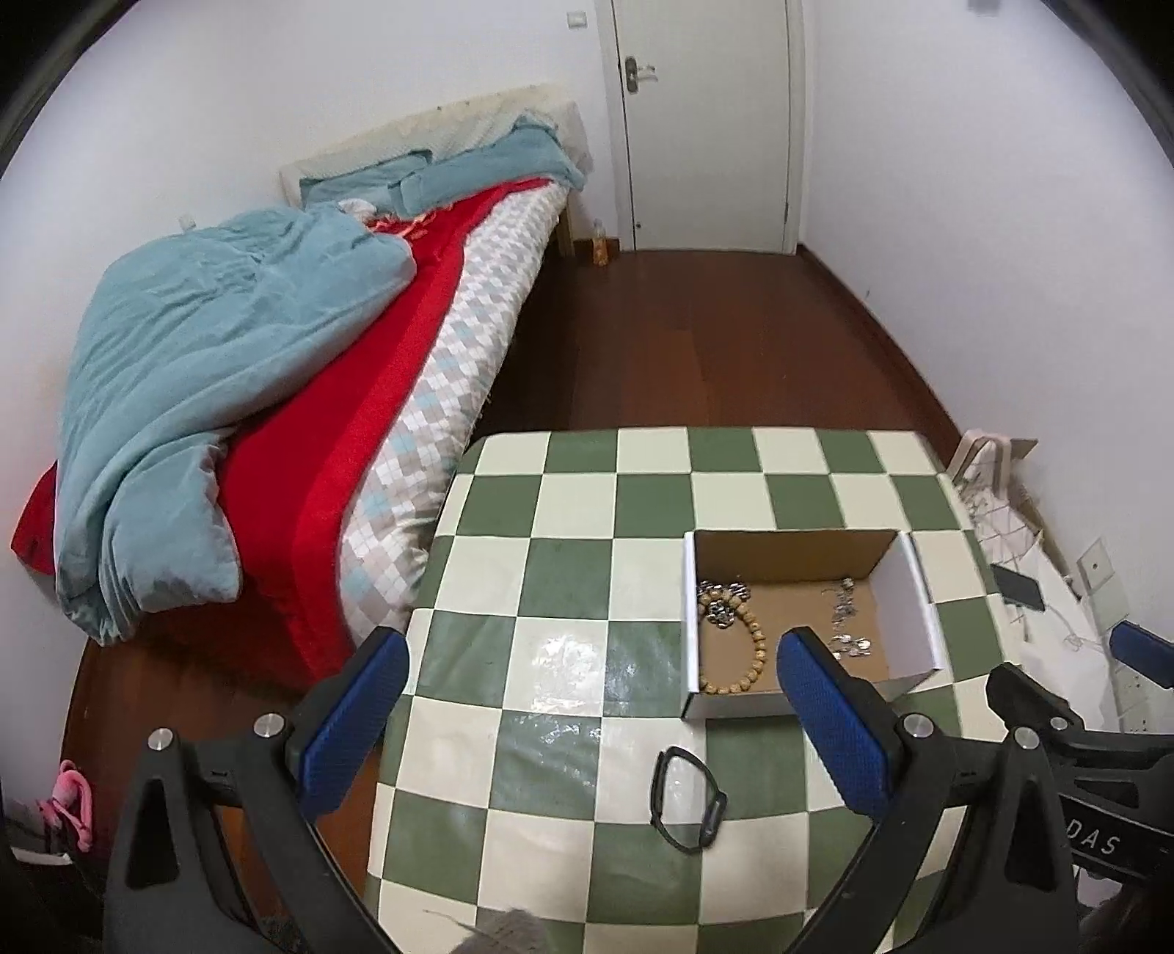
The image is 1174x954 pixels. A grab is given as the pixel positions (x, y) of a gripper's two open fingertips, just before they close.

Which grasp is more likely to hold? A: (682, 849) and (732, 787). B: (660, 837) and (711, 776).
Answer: A

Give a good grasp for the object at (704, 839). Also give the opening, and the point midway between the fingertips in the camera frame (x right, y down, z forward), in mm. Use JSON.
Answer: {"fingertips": [[685, 812], [730, 823]], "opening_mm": 32, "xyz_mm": [76, 208, 231]}

